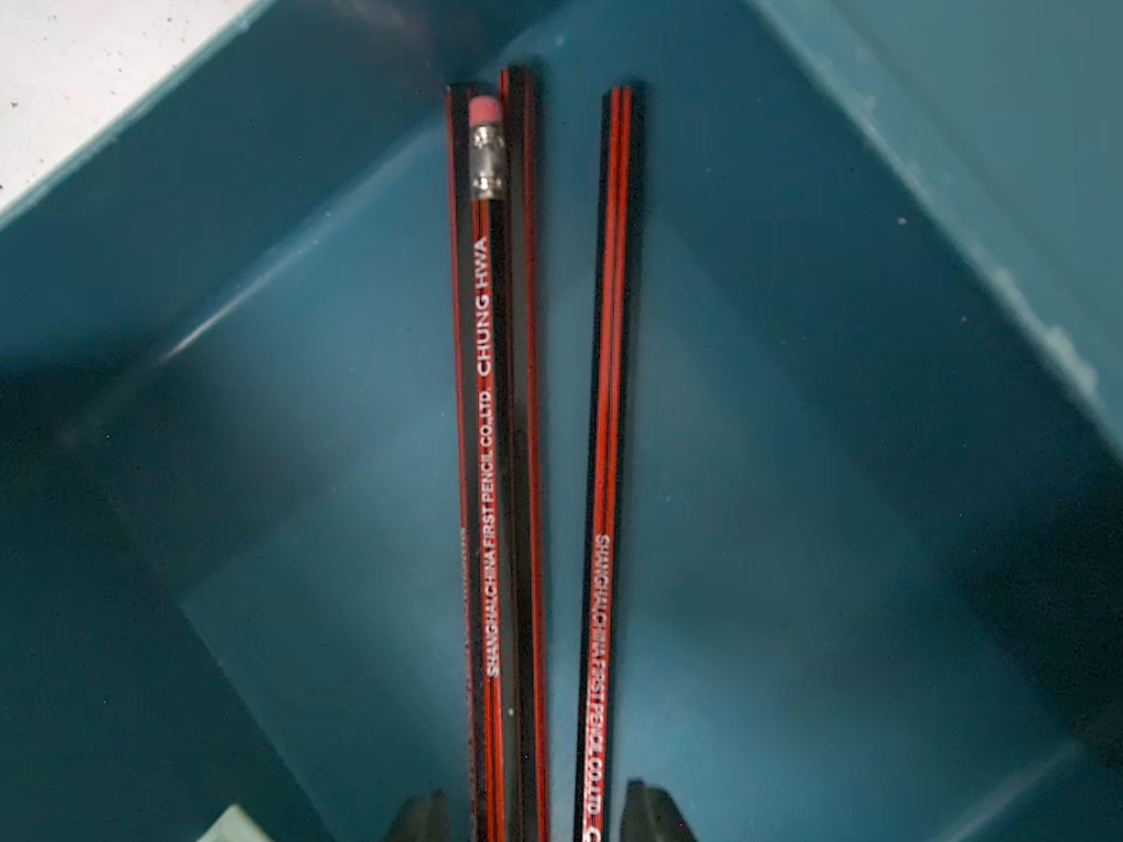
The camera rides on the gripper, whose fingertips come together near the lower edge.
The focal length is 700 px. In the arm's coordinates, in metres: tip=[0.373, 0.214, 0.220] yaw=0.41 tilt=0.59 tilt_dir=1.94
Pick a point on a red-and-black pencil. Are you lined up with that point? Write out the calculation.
Red-and-black pencil: at (624, 103)
Where the gripper would land: (526, 732)
Error right in the picture ≈ 0.018 m
Error up in the picture ≈ 0.117 m
Picture right, in the arm's axes = (cos(yaw), sin(yaw)) = (cos(0.41), sin(0.41)) = (0.917, 0.399)
Picture up, in the arm's axes = (-sin(yaw), cos(yaw)) = (-0.399, 0.917)
Move = error right · picture right + error up · picture up = 0.018 · (0.917, 0.399) + 0.117 · (-0.399, 0.917) = (-0.030, 0.114) m
New position = tip + move = (0.373, 0.214) + (-0.030, 0.114) = (0.343, 0.328) m
Distance to move = √((-0.030)² + 0.114²) = 0.118 m
Lined up (within 0.02 m)? 0.118 ≥ 0.02, so no
